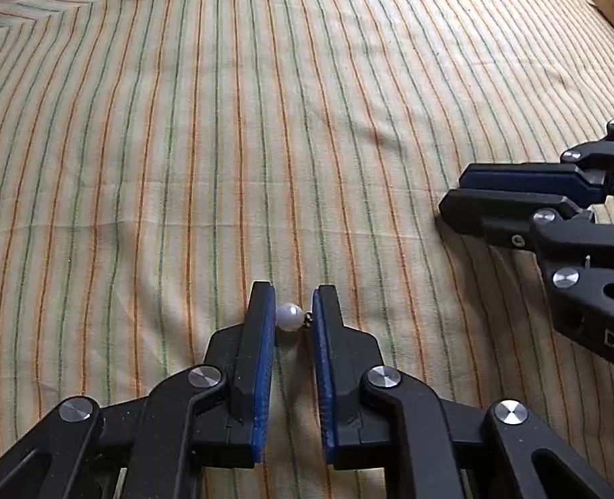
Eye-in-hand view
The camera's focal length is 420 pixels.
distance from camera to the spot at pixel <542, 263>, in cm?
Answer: Looks like 10.7 centimetres.
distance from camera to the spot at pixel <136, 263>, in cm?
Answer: Looks like 13.2 centimetres.
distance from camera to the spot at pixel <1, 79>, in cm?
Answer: Looks like 15.3 centimetres.
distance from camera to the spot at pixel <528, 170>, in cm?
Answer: Looks like 13.2 centimetres.
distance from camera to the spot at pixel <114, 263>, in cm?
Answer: Looks like 13.1 centimetres.
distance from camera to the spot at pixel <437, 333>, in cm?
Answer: Looks like 13.4 centimetres.
